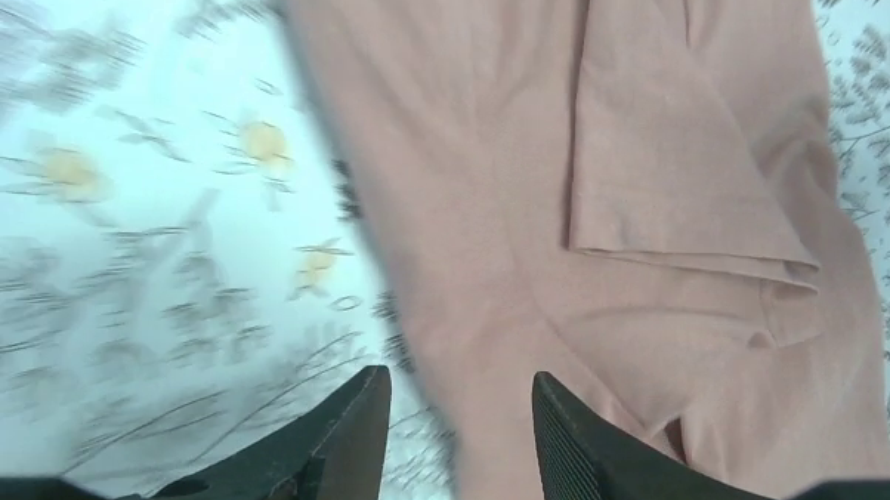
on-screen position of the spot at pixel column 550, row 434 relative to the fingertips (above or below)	below
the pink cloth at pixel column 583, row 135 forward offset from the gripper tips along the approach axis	12.4 cm
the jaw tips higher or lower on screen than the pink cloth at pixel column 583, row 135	lower
